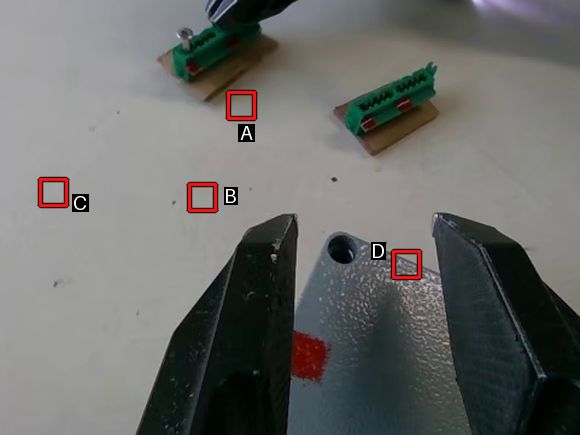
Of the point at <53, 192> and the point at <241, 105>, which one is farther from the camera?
The point at <241, 105>.

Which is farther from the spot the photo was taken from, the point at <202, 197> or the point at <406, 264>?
The point at <202, 197>.

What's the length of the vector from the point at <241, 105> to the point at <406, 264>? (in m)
~0.120 meters.

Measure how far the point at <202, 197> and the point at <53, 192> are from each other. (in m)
~0.054 meters.

